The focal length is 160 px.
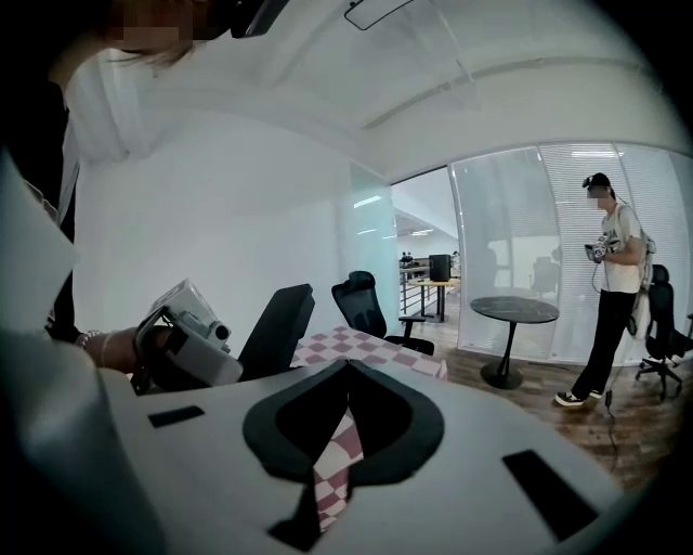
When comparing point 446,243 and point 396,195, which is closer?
point 396,195

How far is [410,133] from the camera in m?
1.738

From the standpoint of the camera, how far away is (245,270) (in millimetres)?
1104

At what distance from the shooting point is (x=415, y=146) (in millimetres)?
1757

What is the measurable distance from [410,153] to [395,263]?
158.3cm

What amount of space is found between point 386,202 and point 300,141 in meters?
1.382

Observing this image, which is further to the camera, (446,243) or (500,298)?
(446,243)

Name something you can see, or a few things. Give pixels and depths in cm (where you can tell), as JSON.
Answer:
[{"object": "checkered table", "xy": [375, 348], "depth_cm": 67.6}, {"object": "standing person", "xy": [606, 293]}, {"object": "round table", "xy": [514, 315]}, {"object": "handset", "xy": [276, 326], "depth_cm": 12.9}]

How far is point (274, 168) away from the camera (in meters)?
1.199

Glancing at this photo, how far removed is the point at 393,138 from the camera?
1.910m

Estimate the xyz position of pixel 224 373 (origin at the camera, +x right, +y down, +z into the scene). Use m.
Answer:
(-0.088, 0.067, 0.092)

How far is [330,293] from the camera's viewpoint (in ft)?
5.346

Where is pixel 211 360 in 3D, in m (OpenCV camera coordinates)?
(-0.099, 0.059, 0.091)

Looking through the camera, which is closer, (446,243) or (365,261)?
(365,261)

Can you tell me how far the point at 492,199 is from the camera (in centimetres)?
137.3

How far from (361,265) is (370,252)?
24.0 cm

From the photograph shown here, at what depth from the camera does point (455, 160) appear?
151.8cm

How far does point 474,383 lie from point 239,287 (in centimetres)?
218.6
